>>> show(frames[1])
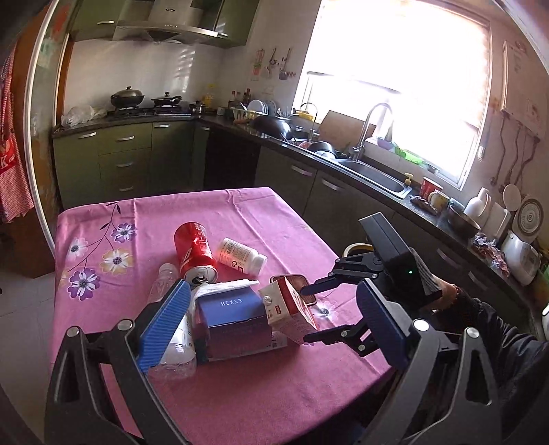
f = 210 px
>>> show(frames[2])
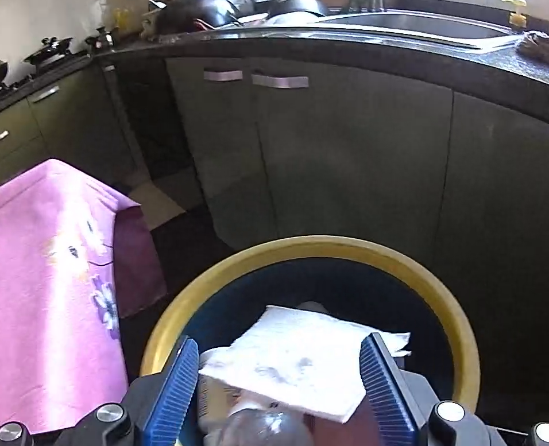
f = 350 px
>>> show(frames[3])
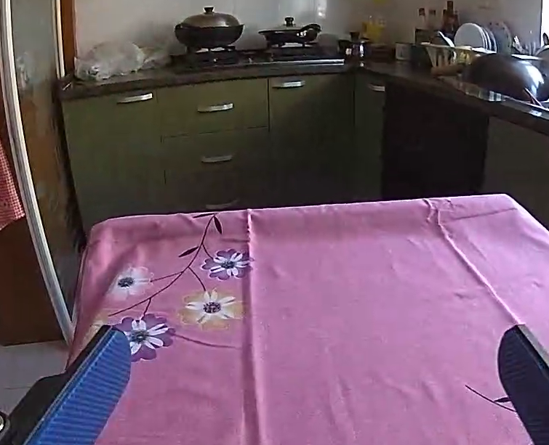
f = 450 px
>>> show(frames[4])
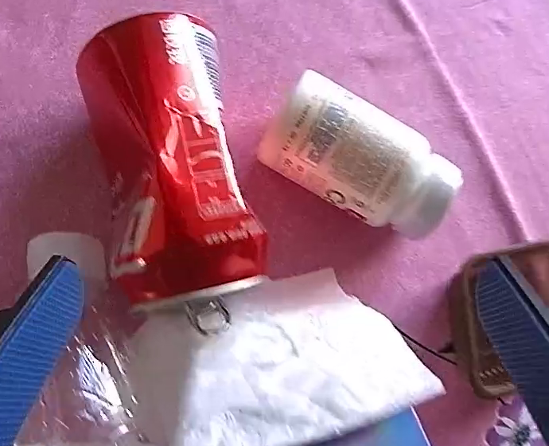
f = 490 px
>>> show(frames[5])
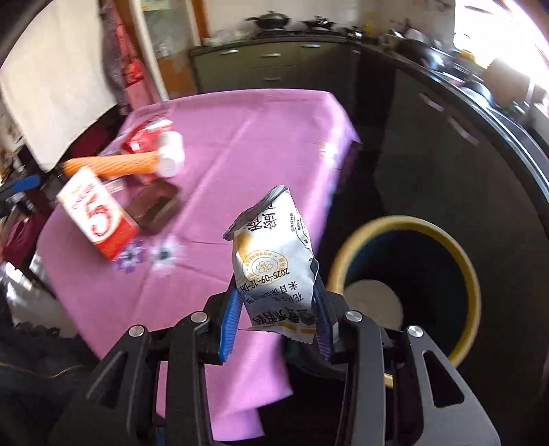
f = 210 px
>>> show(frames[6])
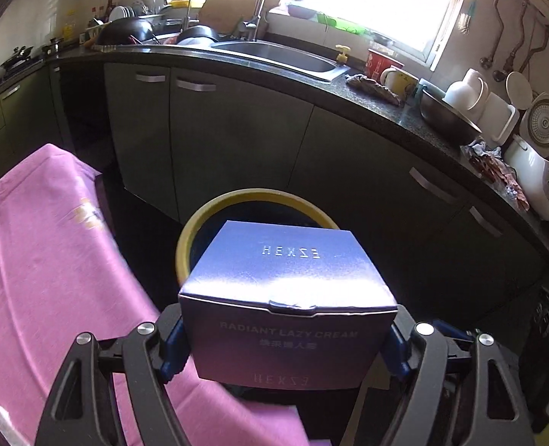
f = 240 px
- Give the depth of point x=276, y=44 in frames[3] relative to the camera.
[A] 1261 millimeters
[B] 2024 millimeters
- B
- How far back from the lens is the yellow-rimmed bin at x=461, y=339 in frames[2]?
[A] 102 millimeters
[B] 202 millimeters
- B
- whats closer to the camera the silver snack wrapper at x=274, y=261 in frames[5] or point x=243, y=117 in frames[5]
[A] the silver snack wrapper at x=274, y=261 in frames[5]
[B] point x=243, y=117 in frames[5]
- A
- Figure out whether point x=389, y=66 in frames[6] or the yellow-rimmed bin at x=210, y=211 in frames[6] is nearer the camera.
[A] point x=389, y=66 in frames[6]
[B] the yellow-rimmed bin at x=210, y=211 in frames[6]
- B
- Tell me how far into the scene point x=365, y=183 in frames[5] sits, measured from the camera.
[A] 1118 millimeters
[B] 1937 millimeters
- A
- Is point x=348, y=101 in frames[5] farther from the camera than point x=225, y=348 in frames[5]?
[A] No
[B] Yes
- B
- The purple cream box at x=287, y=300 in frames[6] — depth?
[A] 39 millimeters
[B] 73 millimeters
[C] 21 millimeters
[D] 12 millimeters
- B
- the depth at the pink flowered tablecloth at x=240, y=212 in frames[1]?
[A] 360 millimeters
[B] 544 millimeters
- B
